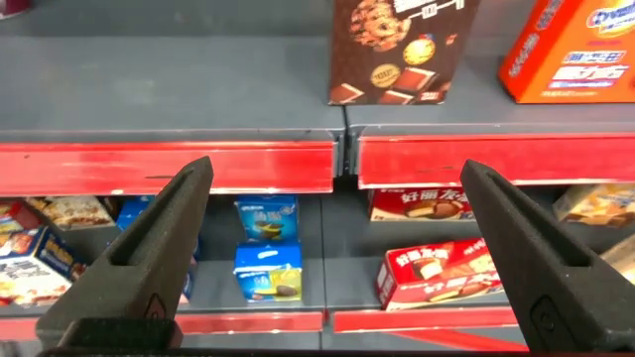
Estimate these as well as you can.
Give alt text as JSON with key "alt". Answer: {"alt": "Black gripper fingers in front of grey shelves with red edges, holding colourful packaged boxes"}
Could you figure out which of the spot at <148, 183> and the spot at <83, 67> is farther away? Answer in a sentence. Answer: Checking the spot at <148, 183> against the spot at <83, 67>, the farther from the camera turns out to be the spot at <83, 67>.
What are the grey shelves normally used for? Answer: They are used to hold and display products.
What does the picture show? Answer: A black gripper faces grey shelves with red front edges, stocked with colourful boxes of packaged food.
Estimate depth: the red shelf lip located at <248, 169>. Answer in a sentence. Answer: Relative to the camera, the red shelf lip located at <248, 169> sits at a depth of 9.4 in.
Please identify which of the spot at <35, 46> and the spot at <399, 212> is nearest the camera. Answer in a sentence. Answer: The spot at <35, 46> and the spot at <399, 212> differ in depth, and the closer of them is the spot at <35, 46>.
